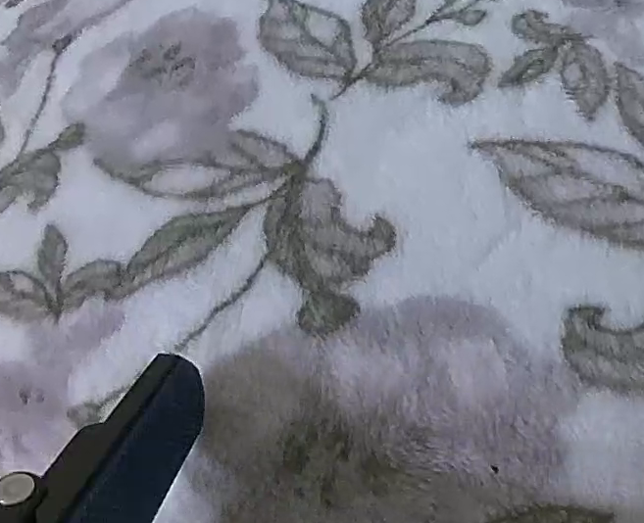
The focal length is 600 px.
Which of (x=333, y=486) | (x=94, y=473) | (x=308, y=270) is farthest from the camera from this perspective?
(x=308, y=270)

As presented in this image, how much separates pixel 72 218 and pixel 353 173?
79mm

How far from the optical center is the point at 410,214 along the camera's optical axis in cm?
13.3

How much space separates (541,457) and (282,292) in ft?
0.208

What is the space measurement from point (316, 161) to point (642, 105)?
0.277ft

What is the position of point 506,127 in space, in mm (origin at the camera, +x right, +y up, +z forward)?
(44, 32, 139)

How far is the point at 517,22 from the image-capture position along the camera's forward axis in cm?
15.6

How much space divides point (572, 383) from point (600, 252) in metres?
0.030

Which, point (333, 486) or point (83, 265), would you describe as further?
point (83, 265)

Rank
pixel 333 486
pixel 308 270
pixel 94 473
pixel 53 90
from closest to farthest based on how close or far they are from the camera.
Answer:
pixel 94 473, pixel 333 486, pixel 308 270, pixel 53 90

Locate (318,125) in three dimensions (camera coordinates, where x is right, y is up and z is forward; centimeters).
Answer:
(-0.1, 3.5, 15.2)

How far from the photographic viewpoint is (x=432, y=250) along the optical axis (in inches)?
5.03

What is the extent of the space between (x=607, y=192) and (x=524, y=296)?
0.033m

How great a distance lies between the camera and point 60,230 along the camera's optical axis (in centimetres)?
15.6

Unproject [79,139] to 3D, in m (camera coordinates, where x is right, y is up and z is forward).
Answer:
(-0.076, 0.035, 0.172)

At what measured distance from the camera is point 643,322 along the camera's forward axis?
10.8cm

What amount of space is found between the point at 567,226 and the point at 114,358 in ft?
0.349

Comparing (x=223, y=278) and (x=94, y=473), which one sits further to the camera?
(x=223, y=278)

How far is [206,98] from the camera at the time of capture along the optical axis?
0.549ft

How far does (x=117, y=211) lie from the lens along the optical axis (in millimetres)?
154

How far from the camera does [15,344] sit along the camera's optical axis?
142 millimetres

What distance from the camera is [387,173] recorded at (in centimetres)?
14.0
